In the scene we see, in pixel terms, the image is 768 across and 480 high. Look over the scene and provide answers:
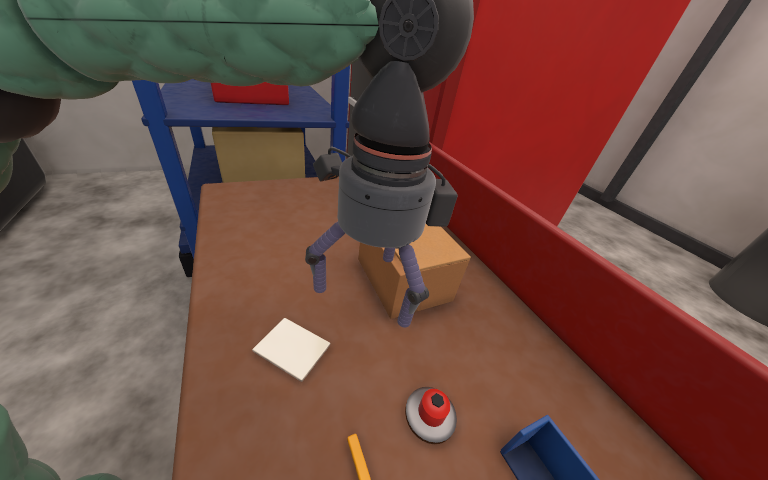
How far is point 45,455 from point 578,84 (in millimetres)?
2741

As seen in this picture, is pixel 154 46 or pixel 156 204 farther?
pixel 156 204

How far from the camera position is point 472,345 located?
0.631m

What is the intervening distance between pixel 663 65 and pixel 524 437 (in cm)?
424.5

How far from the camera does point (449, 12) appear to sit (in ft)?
0.503

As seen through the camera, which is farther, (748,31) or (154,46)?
(748,31)

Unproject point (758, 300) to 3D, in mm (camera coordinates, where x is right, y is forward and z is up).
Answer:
(2828, 2151, -457)

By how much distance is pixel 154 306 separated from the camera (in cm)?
160.5

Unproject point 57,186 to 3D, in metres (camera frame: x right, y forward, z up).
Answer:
(-2.752, 2.401, 0.451)

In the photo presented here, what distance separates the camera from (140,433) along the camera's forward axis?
3.732 ft

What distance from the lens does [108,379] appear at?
4.193 ft

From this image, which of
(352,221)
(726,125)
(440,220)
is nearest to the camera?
(352,221)

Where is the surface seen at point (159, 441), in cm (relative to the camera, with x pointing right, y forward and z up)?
(-88.7, 112.5, -79.6)

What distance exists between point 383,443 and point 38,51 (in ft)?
1.878

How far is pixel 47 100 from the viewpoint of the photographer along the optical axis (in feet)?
0.788

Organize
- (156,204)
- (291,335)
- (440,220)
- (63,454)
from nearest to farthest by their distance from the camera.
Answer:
(440,220), (291,335), (63,454), (156,204)

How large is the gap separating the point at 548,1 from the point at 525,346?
1.293m

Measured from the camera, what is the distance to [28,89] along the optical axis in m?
0.202

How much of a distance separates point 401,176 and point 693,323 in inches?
22.64

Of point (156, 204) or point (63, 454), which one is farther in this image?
point (156, 204)

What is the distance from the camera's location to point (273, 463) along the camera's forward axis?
0.421 m

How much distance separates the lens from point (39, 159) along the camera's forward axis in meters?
2.444

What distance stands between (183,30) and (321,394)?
1.718 ft
